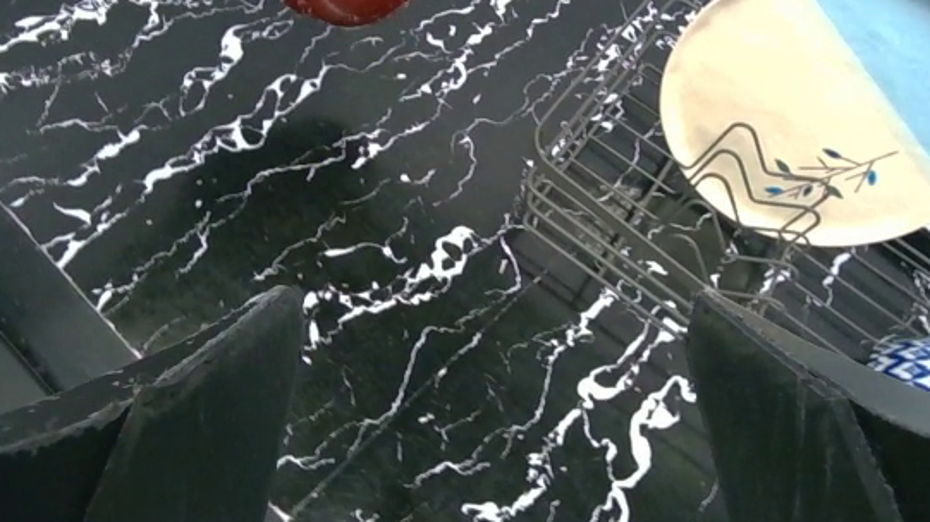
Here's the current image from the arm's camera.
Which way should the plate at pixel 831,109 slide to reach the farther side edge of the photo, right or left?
left

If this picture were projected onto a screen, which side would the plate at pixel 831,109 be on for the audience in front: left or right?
right

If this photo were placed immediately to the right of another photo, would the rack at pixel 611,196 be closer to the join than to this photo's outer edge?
no

